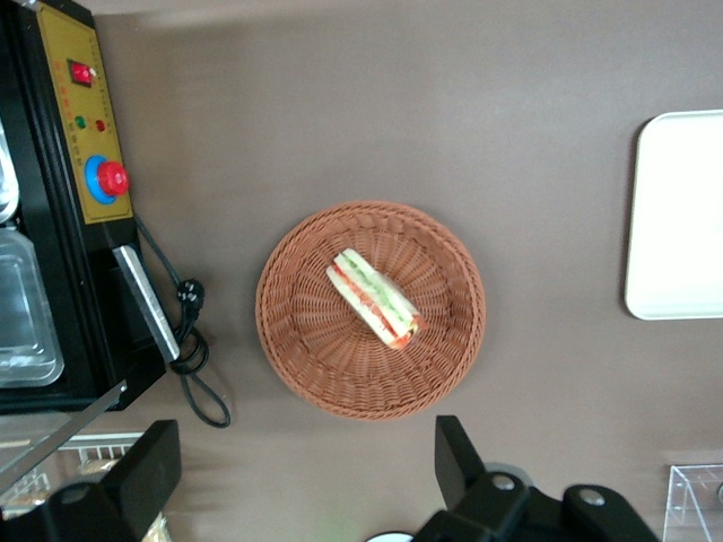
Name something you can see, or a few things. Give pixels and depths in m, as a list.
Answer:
- basket (328,361): 0.628 m
- sandwich (374,297): 0.525 m

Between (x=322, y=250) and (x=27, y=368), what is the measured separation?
0.39m

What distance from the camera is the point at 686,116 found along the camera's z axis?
0.54 metres

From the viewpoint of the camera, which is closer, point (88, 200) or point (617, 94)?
point (88, 200)

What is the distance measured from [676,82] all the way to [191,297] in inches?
26.68

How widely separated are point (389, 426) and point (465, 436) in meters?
0.56

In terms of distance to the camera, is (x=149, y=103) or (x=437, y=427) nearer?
(x=437, y=427)

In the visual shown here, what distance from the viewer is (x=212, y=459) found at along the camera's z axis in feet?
2.26

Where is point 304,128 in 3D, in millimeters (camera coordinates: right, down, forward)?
(-79, -194, 571)

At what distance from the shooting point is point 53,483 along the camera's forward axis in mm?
714

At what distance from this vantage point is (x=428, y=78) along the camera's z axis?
549mm

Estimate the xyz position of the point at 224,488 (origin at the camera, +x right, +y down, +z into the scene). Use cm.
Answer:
(-22.5, 34.0, 70.0)

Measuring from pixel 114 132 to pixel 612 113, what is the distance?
63.7 cm

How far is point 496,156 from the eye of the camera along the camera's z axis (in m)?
0.56

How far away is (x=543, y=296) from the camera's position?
23.64 inches

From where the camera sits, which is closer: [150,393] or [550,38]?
[550,38]

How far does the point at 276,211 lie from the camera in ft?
1.96

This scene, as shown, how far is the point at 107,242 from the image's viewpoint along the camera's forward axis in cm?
53.4
